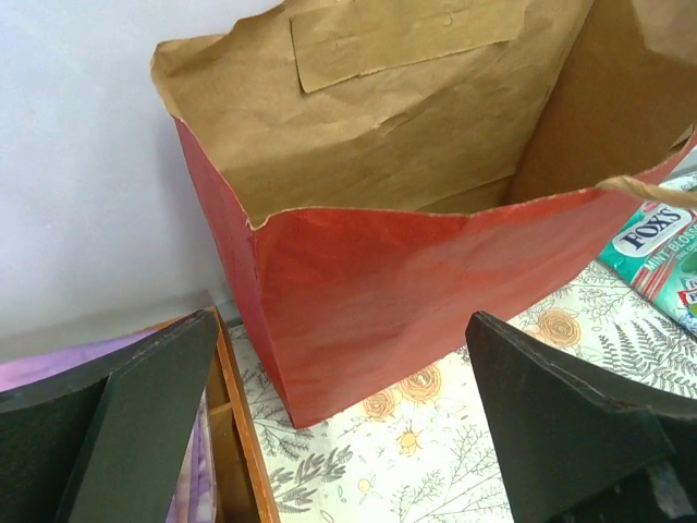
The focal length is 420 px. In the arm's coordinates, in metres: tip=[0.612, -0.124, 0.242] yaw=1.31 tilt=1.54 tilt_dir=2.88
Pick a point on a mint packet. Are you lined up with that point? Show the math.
Mint packet: pixel (659, 256)
Going straight down, the gripper lands at: (338, 470)
Gap right in the picture ≈ 0.319 m
Gap up in the picture ≈ 0.192 m
Picture right, in the arm's axes = (cos(yaw), sin(yaw)) = (cos(1.31), sin(1.31)) = (0.258, 0.966)
Picture up, in the arm's axes = (-sin(yaw), cos(yaw)) = (-0.966, 0.258)
Move = gap right × picture right + gap up × picture up = 0.319 × (0.258, 0.966) + 0.192 × (-0.966, 0.258) = (-0.103, 0.358) m
New position = tip + move = (0.612, -0.124) + (-0.103, 0.358) = (0.509, 0.234) m
Distance to move = √((-0.103)² + 0.358²) = 0.373 m
Lined up (within 0.02 m)? 0.373 ≥ 0.02, so no
